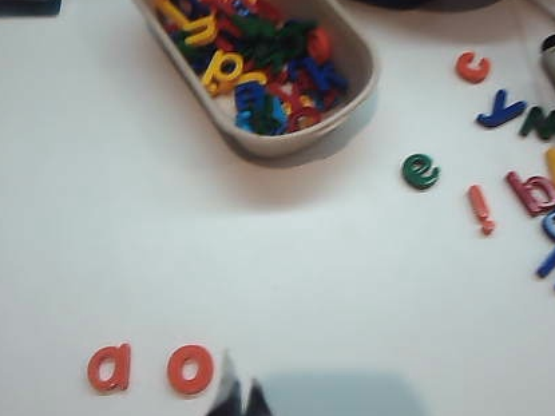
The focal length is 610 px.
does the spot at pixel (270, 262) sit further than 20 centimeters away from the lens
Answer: yes
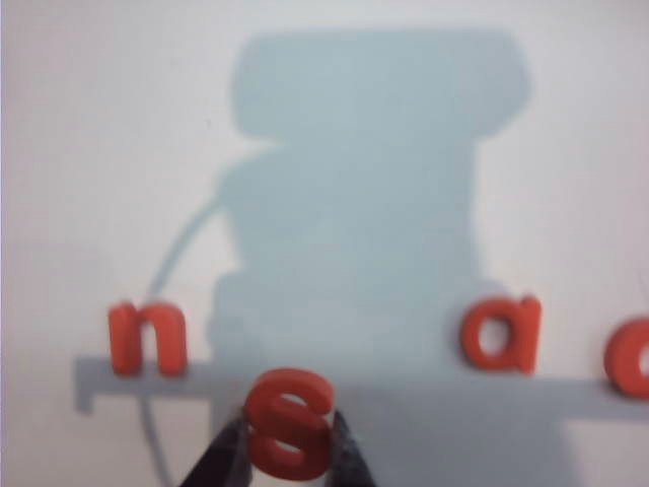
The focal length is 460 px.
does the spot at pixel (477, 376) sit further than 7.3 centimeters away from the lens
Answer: yes
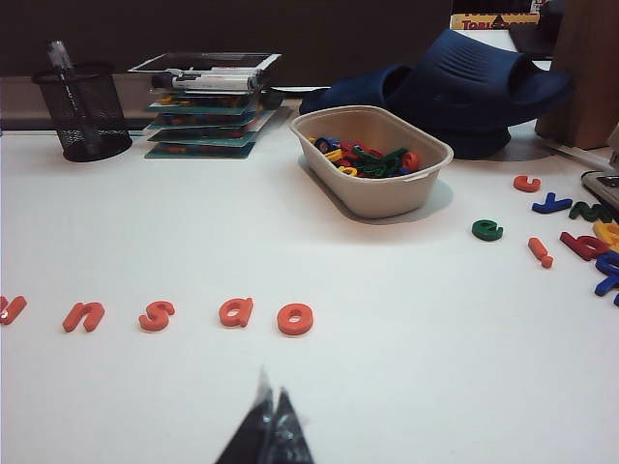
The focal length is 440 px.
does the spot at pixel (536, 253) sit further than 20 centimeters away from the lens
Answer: yes
